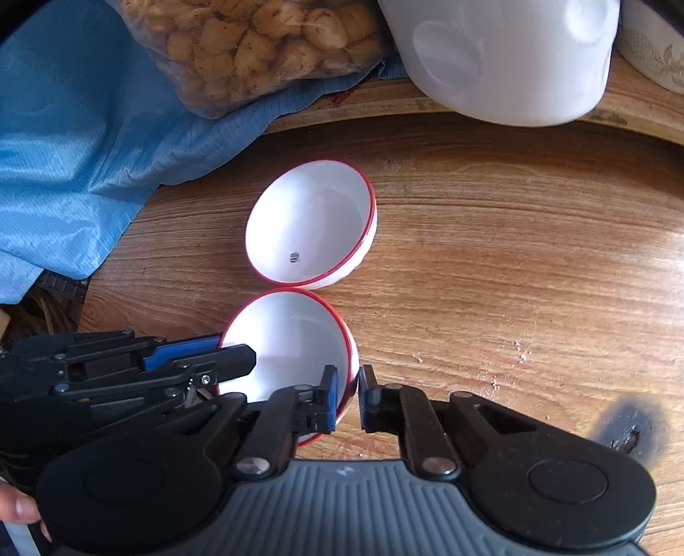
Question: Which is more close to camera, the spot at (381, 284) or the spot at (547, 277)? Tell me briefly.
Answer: The spot at (547, 277), it seems.

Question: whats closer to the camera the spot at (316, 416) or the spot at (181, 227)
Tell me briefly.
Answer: the spot at (316, 416)

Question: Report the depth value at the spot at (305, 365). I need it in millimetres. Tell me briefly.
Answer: Roughly 169 millimeters.

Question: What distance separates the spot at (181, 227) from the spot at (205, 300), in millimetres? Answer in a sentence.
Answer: I'd say 102 millimeters.

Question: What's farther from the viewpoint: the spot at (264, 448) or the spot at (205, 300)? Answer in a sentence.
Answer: The spot at (205, 300) lies farther out.

